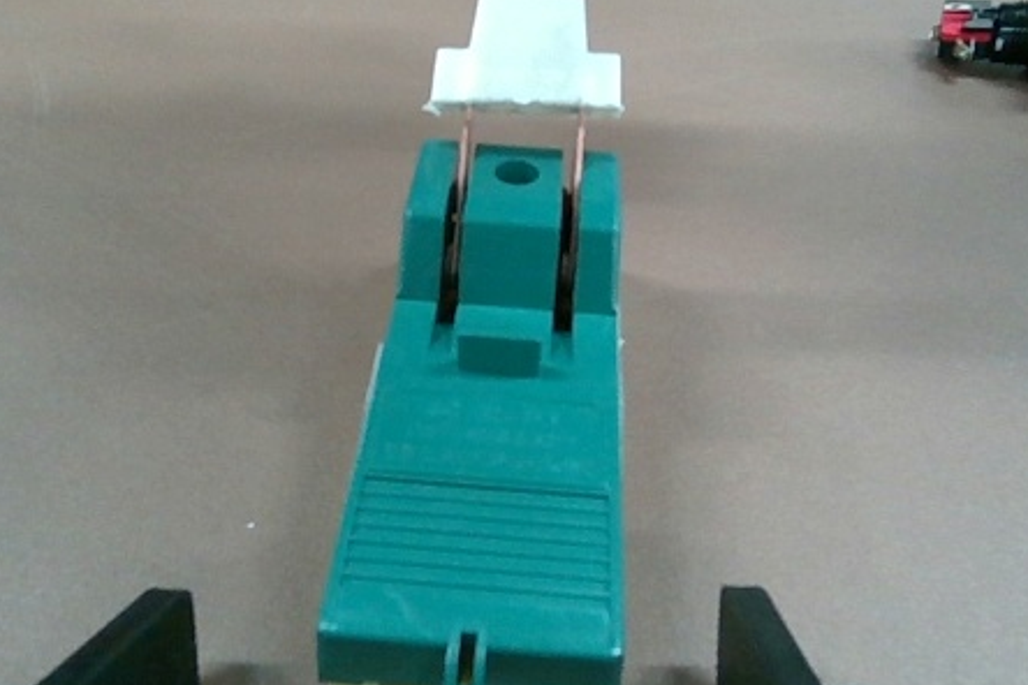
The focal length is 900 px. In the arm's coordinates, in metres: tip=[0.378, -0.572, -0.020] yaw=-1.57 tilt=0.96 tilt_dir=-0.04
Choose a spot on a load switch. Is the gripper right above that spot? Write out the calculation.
Load switch: pixel (487, 484)
Where the gripper would land: (455, 636)
Gap right in the image ≈ 0.005 m
Gap up in the image ≈ 0.003 m
Image right, in the arm's axes = (cos(yaw), sin(yaw)) = (cos(-1.57), sin(-1.57)) = (0.001, -1.000)
Image up, in the arm's axes = (-sin(yaw), cos(yaw)) = (1.000, 0.001)
Move = gap right · image right + gap up · image up = 0.005 · (0.001, -1.000) + 0.003 · (1.000, 0.001) = (0.003, -0.005) m
New position = tip + move = (0.378, -0.572) + (0.003, -0.005) = (0.381, -0.577) m
Length of the move = √(0.003² + (-0.005)²) = 0.006 m
Lined up (within 0.02 m)? 0.006 < 0.02, so yes
